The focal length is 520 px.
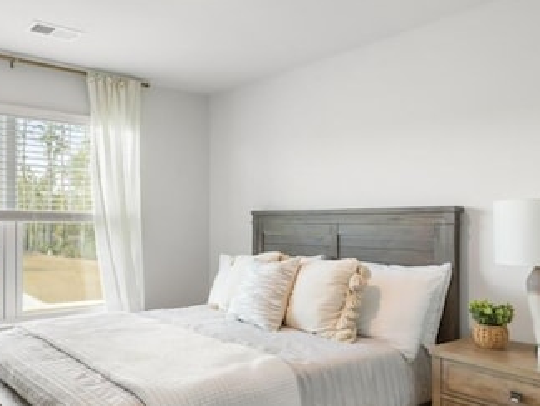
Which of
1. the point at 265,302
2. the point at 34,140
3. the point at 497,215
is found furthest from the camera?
the point at 34,140

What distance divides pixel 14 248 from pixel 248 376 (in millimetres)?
2347

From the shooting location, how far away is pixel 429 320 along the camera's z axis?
9.25 feet

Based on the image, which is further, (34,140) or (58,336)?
(34,140)

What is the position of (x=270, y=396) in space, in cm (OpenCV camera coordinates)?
(-1, 76, 205)

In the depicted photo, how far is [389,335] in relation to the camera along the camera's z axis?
275 centimetres

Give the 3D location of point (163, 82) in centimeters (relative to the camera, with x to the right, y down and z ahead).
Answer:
(-89, -100, 425)

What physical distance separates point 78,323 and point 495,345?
212 centimetres

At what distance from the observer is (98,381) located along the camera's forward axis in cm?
190

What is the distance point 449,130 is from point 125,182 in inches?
92.8

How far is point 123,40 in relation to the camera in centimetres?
328

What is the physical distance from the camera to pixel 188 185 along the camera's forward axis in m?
4.56

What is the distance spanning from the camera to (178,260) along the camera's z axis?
4462mm

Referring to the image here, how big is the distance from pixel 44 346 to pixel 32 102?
2015 millimetres

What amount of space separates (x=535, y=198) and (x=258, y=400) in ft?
5.11

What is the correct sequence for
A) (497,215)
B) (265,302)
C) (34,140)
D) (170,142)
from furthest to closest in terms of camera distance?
(170,142), (34,140), (265,302), (497,215)

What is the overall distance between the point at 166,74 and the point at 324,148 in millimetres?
1374

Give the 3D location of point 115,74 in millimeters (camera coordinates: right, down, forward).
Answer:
(-1226, -1014, 3996)

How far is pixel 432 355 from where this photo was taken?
2573mm

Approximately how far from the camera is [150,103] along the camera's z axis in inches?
170

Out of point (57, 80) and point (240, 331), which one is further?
point (57, 80)

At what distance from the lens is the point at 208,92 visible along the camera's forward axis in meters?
4.63

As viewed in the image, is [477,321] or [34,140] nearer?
[477,321]
